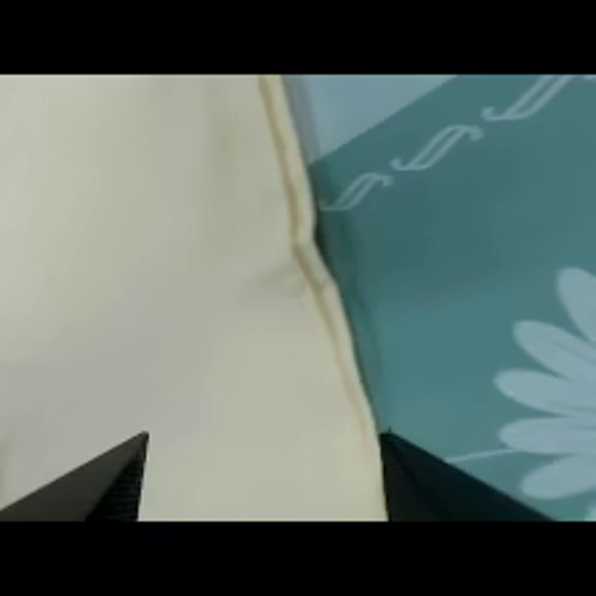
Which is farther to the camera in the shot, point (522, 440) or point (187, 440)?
point (187, 440)

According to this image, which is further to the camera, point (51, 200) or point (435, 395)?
point (51, 200)

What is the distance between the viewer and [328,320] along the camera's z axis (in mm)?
276

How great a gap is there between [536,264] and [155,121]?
0.19 metres

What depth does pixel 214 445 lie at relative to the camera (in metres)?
0.34

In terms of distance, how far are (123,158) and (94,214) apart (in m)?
0.04

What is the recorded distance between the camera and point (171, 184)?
310mm

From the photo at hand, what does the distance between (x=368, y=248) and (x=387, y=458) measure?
0.334 feet

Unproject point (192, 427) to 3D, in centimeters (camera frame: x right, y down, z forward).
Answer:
(-3.7, 5.5, 34.7)

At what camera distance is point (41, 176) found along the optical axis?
0.37 metres

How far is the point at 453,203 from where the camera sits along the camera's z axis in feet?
0.76

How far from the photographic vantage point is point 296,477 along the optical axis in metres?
0.31

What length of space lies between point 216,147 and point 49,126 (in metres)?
0.13

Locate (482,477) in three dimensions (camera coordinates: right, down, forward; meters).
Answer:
(0.092, 0.060, 0.251)

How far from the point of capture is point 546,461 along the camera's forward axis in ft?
0.77

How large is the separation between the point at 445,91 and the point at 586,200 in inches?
2.47

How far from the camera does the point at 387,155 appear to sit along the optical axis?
0.24m

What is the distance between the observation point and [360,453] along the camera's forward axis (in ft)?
0.93

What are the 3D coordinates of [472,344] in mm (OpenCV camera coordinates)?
(84, 5, 241)

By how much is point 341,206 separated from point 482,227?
5.9 centimetres

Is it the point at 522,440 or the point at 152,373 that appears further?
the point at 152,373
